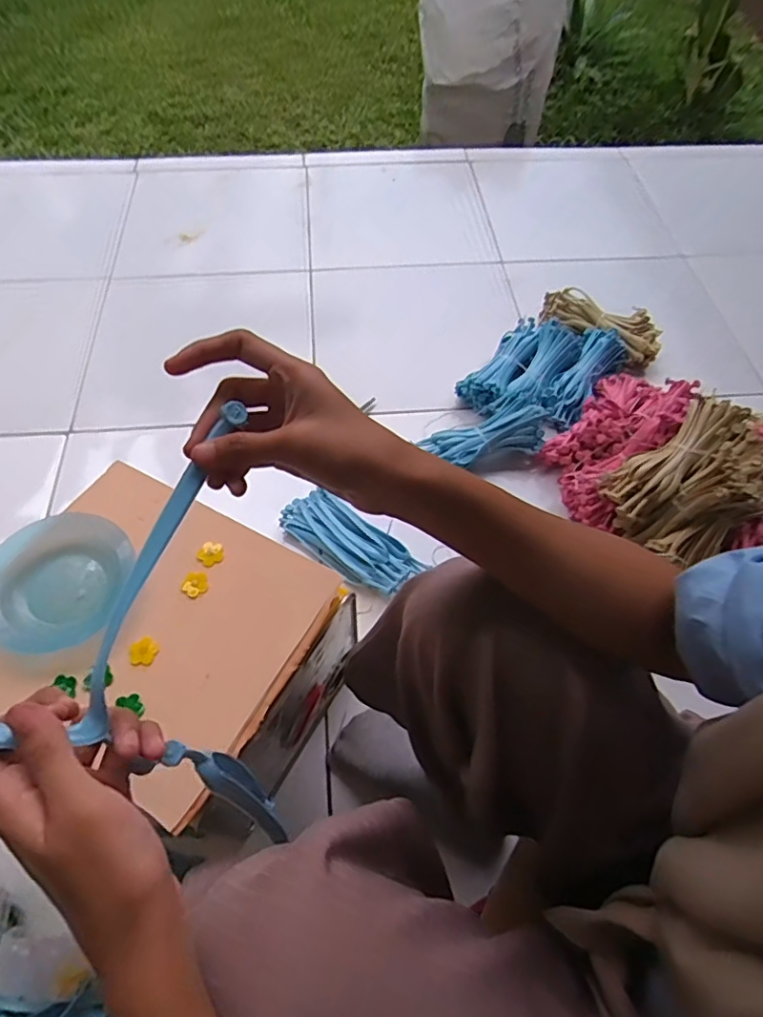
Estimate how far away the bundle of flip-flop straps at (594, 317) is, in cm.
102.5
